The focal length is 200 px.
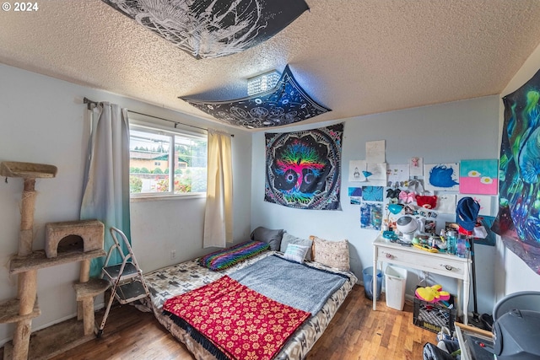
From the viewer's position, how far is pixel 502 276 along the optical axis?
175 cm

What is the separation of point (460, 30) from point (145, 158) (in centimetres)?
295

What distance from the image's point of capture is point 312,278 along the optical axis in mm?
2377

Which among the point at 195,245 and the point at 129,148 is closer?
the point at 129,148

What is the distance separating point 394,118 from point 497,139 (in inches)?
36.0

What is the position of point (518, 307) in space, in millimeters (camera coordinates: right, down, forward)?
(1312, 673, 1068)

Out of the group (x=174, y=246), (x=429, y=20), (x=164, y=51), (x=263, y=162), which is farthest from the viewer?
(x=263, y=162)

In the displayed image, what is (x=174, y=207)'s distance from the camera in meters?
2.67

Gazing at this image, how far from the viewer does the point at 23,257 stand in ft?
5.13

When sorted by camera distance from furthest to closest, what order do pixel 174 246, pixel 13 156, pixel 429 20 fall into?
pixel 174 246 → pixel 13 156 → pixel 429 20

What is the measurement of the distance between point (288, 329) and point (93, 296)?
1.65 meters

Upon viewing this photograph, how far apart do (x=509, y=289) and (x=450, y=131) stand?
1.48m

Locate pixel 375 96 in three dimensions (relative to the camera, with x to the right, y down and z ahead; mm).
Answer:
(1059, -842, 2039)

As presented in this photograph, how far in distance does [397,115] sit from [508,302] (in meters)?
1.97

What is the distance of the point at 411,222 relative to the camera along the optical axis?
6.87 ft

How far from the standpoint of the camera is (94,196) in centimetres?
200

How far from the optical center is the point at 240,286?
7.27ft

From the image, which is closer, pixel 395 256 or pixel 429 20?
pixel 429 20

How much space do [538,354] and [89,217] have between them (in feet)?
9.77

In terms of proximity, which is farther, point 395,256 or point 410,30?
point 395,256

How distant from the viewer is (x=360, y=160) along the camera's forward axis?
8.68 ft

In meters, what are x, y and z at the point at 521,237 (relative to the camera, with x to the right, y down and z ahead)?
(1.60, 0.36, 1.29)

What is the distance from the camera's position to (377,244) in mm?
2123
